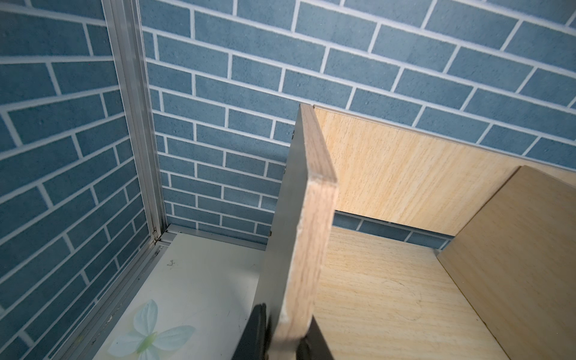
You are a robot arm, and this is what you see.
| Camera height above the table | 40.3 cm |
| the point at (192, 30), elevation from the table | 39.9 cm |
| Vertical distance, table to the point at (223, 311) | 0.0 cm |
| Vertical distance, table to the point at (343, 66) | 39.8 cm |
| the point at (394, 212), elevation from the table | 29.3 cm |
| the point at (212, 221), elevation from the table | 1.6 cm |
